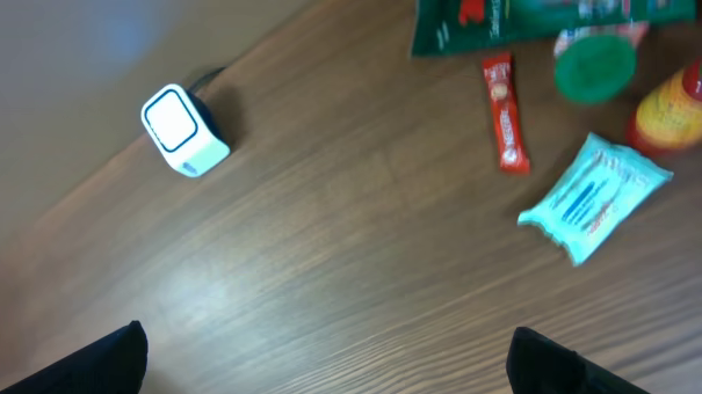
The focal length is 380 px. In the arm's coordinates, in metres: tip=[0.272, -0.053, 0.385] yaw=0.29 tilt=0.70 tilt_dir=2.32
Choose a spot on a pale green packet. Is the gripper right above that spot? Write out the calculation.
Pale green packet: pixel (613, 177)
Going straight down, the gripper lands at: (443, 292)
Gap right in the image ≈ 0.182 m
Gap up in the image ≈ 0.123 m
Image right, in the arm's axes = (cos(yaw), sin(yaw)) = (cos(0.29), sin(0.29)) = (0.958, 0.286)
Image up, in the arm's axes = (-sin(yaw), cos(yaw)) = (-0.286, 0.958)
Move = gap right × image right + gap up × image up = 0.182 × (0.958, 0.286) + 0.123 × (-0.286, 0.958) = (0.139, 0.170) m
Goal = tip + move = (0.272, -0.053) + (0.139, 0.170) = (0.411, 0.117) m
Length of the move = √(0.139² + 0.170²) = 0.220 m
Lined up (within 0.02 m)? 0.220 ≥ 0.02, so no
